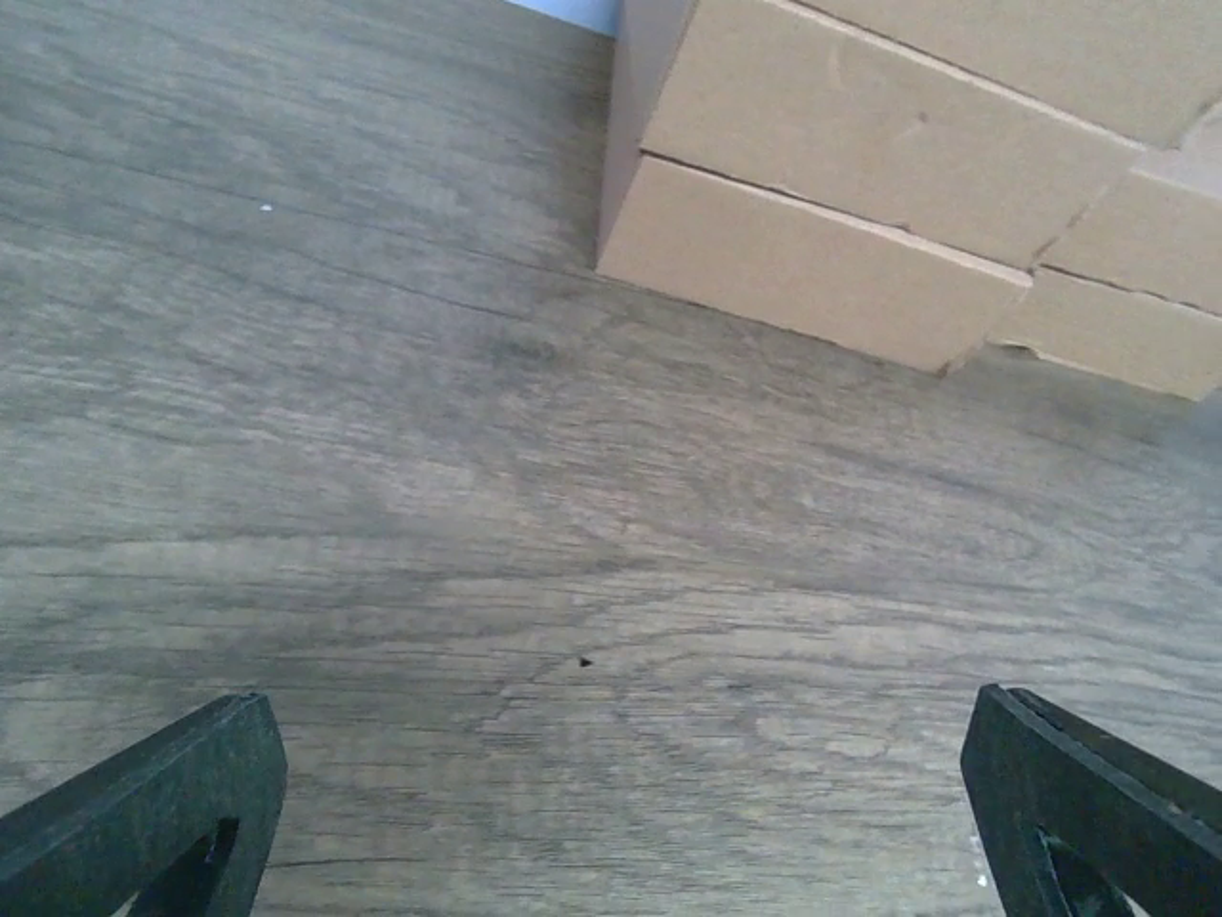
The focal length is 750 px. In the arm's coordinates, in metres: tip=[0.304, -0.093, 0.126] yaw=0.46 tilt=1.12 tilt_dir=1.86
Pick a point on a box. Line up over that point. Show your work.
Box: pixel (697, 237)
Going straight down, the gripper lands at: (469, 878)
Offset right in the image ≈ 0.059 m
Offset up in the image ≈ 0.230 m
Image right, in the arm's axes = (cos(yaw), sin(yaw)) = (cos(0.46), sin(0.46)) = (0.896, 0.444)
Image up, in the arm's axes = (-sin(yaw), cos(yaw)) = (-0.444, 0.896)
Move = offset right * image right + offset up * image up = 0.059 * (0.896, 0.444) + 0.230 * (-0.444, 0.896) = (-0.049, 0.232) m
New position = tip + move = (0.304, -0.093) + (-0.049, 0.232) = (0.255, 0.139) m
Distance to move = sqrt((-0.049)^2 + 0.232^2) = 0.237 m
Lined up already (within 0.02 m)? 0.237 >= 0.02, so no
